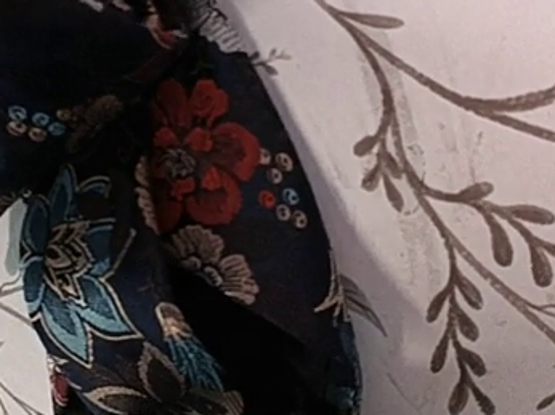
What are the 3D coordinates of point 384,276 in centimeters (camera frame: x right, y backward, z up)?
(1.9, -9.4, -1.2)

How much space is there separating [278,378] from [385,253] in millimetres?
28

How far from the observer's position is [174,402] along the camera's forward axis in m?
0.090

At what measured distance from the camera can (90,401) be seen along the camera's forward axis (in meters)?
0.095

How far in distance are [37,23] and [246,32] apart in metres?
0.043

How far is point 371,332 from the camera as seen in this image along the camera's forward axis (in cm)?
9.6

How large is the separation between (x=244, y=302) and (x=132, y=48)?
0.148 ft

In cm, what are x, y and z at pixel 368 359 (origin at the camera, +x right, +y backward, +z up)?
(1.7, -9.6, -2.8)

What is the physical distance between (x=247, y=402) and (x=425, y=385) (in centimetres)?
3.1

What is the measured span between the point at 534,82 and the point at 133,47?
6.6 centimetres

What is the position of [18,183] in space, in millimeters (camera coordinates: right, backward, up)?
(-51, -100, 4)

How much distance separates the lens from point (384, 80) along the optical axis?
91 millimetres

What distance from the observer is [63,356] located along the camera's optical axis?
93 mm

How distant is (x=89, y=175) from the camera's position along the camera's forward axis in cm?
9.6

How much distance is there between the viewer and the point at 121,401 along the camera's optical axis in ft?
0.304

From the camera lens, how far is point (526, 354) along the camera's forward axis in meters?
0.084

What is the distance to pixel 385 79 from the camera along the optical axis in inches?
3.58
